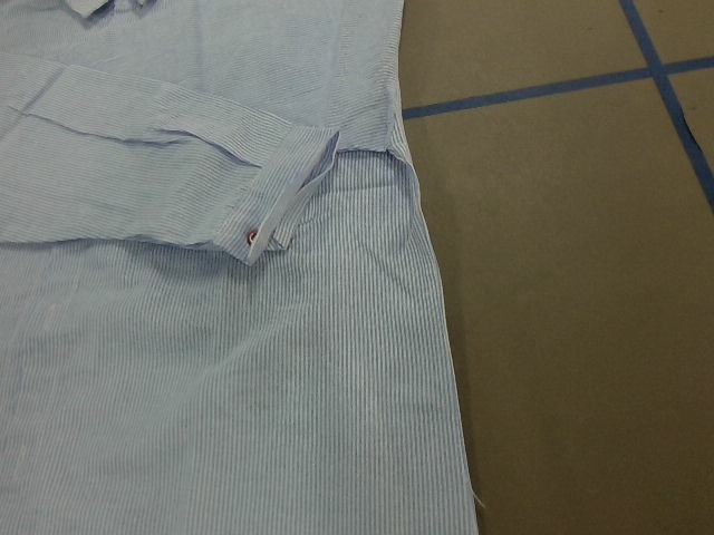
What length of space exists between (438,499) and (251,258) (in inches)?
7.16

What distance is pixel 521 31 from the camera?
0.398 m

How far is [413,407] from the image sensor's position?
0.292 meters

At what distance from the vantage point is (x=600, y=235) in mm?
320

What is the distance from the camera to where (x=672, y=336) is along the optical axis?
0.290 metres

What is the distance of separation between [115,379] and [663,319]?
1.093 ft

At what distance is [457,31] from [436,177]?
5.44 inches

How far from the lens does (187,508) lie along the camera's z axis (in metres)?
0.288

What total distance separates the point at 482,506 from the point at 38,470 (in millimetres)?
261

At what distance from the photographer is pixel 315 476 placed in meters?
0.286

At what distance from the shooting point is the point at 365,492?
278mm

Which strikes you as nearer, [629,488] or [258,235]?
[629,488]

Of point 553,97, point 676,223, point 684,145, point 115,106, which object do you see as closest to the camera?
point 676,223

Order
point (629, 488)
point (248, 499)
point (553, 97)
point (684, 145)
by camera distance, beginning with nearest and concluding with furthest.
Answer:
point (629, 488), point (248, 499), point (684, 145), point (553, 97)

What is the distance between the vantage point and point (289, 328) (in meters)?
0.322

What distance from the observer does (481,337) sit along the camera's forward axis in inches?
12.04

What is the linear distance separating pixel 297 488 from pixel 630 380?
0.633ft

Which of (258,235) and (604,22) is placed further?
(604,22)

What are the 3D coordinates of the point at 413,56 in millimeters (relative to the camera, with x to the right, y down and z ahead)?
(43, -165, 405)

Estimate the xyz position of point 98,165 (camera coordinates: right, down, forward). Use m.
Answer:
(-0.202, -0.078, 0.401)

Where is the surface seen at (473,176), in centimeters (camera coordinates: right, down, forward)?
(7.8, -6.1, 35.1)

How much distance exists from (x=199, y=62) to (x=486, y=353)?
335 mm

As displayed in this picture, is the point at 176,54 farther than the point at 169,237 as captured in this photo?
Yes
